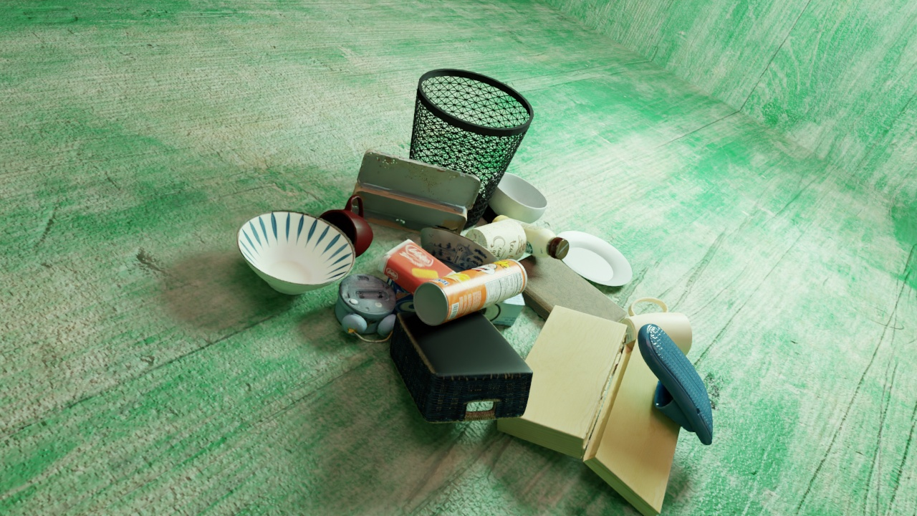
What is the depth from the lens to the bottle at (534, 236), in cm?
124.6
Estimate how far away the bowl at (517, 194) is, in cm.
138.0
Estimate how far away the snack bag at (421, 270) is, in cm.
102.1
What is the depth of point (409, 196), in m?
1.170
